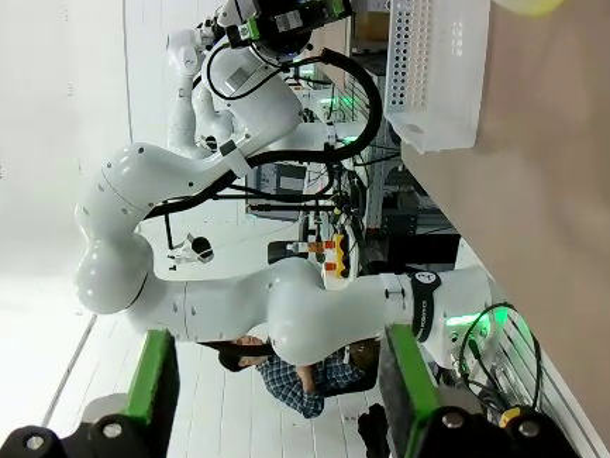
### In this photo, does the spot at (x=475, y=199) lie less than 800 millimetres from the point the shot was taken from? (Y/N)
Y

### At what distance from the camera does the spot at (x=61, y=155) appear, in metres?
4.338

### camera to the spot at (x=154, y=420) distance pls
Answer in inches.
4.2

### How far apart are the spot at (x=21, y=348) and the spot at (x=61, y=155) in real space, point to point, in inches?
77.2

